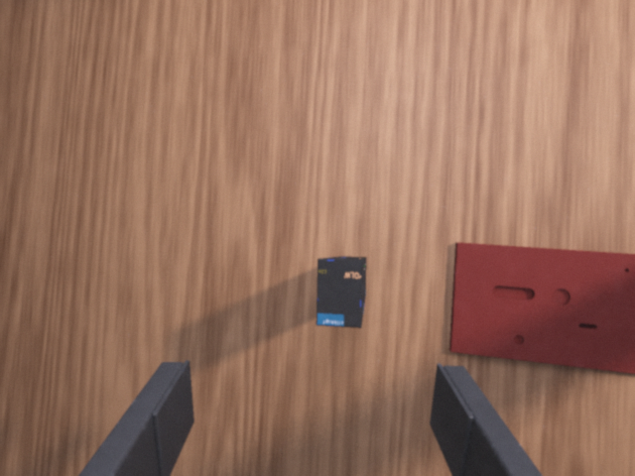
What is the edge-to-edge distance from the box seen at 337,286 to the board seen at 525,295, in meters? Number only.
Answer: 0.09
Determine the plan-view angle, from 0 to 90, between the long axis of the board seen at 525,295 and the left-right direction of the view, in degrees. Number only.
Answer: 4
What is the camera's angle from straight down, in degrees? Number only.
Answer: 10
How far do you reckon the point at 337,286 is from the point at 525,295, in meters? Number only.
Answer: 0.24
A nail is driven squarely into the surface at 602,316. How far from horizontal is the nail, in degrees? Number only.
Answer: 90
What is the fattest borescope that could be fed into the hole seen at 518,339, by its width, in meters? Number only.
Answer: 0.01
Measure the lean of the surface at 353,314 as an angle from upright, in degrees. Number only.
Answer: 90
